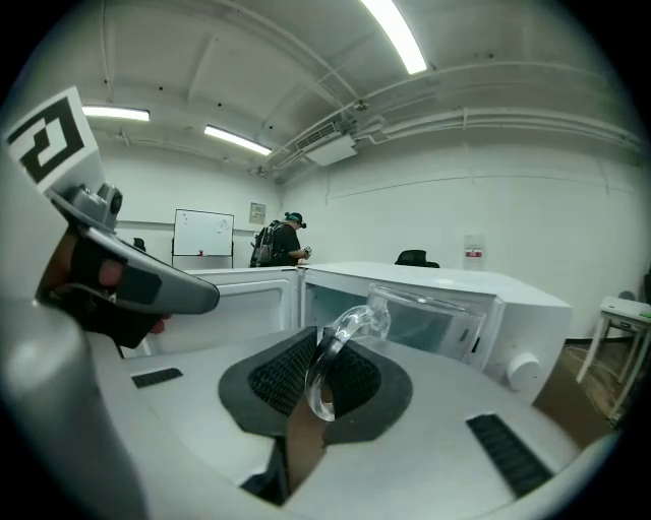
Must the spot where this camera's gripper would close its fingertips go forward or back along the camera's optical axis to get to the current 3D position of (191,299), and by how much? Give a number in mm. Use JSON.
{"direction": "back", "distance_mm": 21}

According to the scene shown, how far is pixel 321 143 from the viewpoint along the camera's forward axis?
2371 millimetres

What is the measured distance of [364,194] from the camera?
2.582 meters

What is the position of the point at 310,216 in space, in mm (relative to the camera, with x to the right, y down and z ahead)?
(-299, -918, 3479)

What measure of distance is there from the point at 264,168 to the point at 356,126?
2.479 m

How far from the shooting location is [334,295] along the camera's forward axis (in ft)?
1.476

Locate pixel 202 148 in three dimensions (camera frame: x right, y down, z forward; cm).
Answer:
(-253.0, -226.4, 233.2)

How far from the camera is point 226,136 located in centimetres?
184.1

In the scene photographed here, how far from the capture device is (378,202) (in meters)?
2.407

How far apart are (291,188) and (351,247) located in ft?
8.493

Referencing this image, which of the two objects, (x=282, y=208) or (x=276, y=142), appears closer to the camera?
(x=276, y=142)

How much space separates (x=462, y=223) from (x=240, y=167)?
15.295 feet

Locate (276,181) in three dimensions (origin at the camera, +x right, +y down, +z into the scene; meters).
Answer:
(-1.397, -2.219, 4.167)

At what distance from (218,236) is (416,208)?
3.671 m

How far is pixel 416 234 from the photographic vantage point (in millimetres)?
2008

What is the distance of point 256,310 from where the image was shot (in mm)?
282

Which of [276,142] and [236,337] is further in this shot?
[276,142]

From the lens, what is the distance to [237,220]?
11.436 feet

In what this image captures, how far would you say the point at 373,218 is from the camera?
2.465 metres

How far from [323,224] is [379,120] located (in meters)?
2.142

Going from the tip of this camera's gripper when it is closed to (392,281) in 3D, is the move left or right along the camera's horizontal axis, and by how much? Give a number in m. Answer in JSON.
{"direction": "right", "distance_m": 0.104}

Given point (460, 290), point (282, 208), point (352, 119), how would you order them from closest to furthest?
point (460, 290), point (352, 119), point (282, 208)

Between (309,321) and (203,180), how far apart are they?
4031 millimetres

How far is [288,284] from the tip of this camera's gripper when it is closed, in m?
0.217

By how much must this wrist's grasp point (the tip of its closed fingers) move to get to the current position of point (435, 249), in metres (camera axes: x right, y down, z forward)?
(1.527, -0.151, 1.715)

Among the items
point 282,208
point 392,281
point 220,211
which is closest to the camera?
point 392,281

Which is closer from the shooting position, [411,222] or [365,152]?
[411,222]
